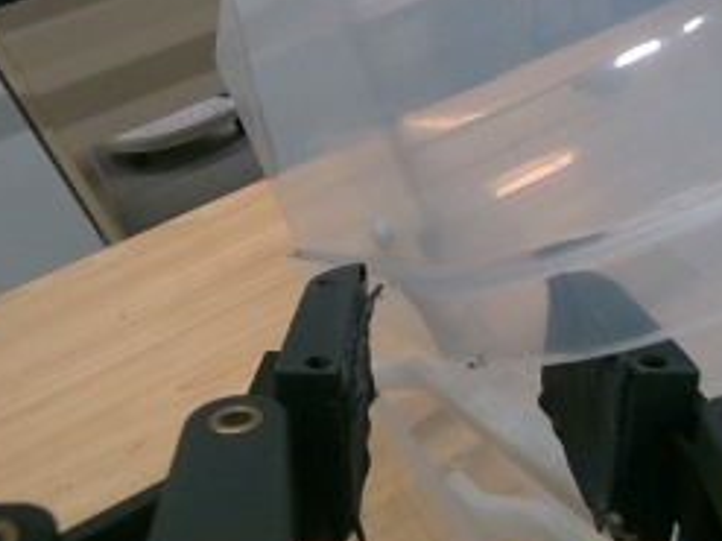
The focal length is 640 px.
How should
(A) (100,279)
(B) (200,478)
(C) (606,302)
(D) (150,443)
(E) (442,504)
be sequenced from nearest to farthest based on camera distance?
1. (B) (200,478)
2. (C) (606,302)
3. (E) (442,504)
4. (D) (150,443)
5. (A) (100,279)

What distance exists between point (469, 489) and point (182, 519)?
23.2 centimetres

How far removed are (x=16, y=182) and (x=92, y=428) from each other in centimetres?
114.2

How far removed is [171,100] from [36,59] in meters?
0.265

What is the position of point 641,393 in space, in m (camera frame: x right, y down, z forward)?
(0.034, 0.015, 0.074)

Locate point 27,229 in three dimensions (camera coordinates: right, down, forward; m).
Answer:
(-0.701, -0.086, 1.372)

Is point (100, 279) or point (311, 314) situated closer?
point (311, 314)

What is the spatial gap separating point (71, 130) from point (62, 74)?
11.3cm

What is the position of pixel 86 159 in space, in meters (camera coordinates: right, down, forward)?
(-0.609, -0.247, 1.444)

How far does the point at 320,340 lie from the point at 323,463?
0.051 ft

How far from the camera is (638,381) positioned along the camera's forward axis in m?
0.074

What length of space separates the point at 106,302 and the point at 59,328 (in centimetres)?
3.3

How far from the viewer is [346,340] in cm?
8.4

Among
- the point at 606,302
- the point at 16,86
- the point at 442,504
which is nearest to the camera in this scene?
the point at 606,302

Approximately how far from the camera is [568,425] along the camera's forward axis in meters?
0.095

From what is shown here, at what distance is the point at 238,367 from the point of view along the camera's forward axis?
36.2 cm

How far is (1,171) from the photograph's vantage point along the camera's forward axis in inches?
50.97

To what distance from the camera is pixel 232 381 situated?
35.4 centimetres

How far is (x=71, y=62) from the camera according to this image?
1293 millimetres

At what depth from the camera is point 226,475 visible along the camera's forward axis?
62mm

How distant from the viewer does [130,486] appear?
0.316 meters

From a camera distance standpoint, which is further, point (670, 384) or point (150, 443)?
point (150, 443)

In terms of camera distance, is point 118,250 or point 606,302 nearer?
point 606,302
